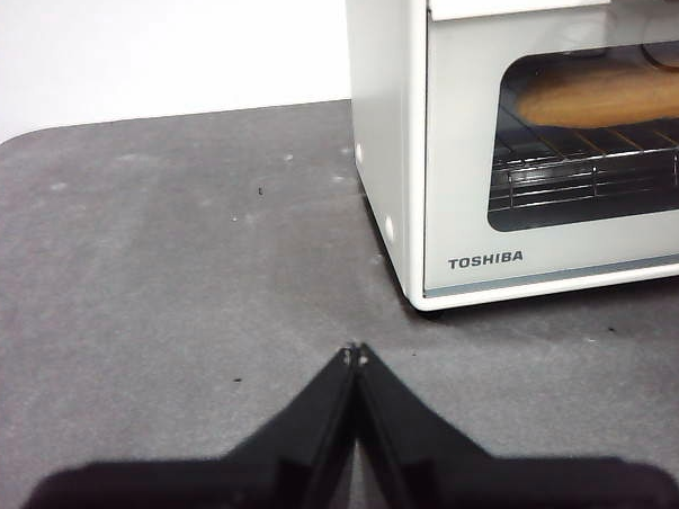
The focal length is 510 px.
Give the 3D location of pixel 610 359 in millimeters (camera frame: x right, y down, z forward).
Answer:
(144, 56, 268)

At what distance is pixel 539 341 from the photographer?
0.28 metres

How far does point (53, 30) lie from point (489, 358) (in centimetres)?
64.1

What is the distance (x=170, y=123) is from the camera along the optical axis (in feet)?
2.19

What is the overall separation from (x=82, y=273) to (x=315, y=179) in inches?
8.38

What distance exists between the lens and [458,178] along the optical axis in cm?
24.0

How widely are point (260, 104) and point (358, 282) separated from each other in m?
0.44

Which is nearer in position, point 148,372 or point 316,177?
point 148,372

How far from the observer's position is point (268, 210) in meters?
0.44

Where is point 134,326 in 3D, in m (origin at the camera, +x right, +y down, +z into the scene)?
(-0.126, 0.044, 0.321)

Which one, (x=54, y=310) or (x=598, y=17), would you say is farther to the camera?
(x=54, y=310)

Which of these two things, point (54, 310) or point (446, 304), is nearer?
point (446, 304)

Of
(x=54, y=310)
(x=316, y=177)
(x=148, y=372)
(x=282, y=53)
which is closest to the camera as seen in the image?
(x=148, y=372)

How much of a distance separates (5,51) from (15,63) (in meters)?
0.02

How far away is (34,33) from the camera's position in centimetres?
62.6

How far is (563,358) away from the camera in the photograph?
0.27 m

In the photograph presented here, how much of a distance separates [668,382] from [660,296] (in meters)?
0.07

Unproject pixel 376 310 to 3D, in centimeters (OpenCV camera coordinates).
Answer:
(2.3, 3.5, 31.7)

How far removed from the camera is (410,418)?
0.09m

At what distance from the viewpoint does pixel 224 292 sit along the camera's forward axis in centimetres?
34.5

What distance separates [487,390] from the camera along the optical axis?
258mm

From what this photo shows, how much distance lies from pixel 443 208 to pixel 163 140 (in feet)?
1.52

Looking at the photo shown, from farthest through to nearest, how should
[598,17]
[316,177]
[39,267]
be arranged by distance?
[316,177]
[39,267]
[598,17]
